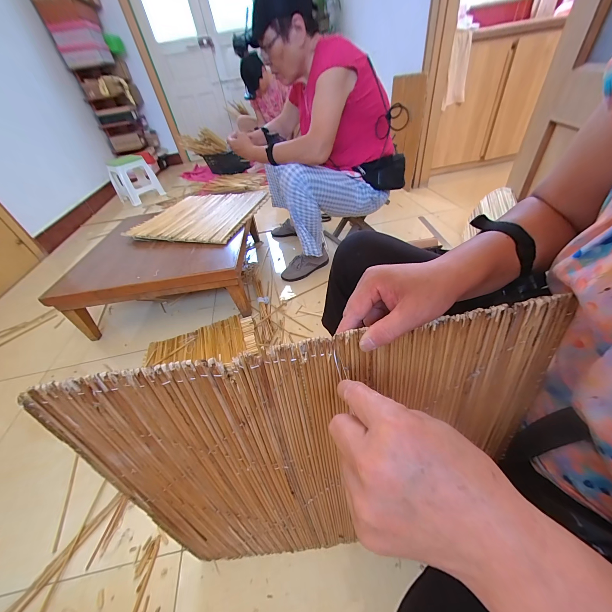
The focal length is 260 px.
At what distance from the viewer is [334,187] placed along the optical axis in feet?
3.003

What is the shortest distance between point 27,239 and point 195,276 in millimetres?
1372

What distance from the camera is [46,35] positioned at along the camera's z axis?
4.624 feet

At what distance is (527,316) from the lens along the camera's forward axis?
0.810 ft

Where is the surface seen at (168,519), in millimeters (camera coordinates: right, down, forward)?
(-207, 320, 393)

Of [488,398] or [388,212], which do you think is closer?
[488,398]

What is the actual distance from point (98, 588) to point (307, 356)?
0.682m

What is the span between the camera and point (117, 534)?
557mm

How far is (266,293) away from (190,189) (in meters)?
1.736

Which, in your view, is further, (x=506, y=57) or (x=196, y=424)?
(x=506, y=57)

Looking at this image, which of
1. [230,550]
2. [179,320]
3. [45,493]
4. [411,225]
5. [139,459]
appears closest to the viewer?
[139,459]

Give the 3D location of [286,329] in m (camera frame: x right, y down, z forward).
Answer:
(-0.068, 0.083, 0.923)

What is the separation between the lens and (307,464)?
34.2cm

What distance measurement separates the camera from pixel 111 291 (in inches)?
33.16

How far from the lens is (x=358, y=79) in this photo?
843 mm

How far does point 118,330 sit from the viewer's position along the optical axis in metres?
1.037

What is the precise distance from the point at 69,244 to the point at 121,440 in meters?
1.844

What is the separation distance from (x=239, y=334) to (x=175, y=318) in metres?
0.333

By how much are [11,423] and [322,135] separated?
1.323 meters

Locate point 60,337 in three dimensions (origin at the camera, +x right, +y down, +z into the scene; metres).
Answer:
(-0.971, 0.124, 1.036)

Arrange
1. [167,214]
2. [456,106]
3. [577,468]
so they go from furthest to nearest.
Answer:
[456,106] > [167,214] > [577,468]

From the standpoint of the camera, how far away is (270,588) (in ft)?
1.548

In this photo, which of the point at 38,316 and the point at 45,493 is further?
the point at 38,316
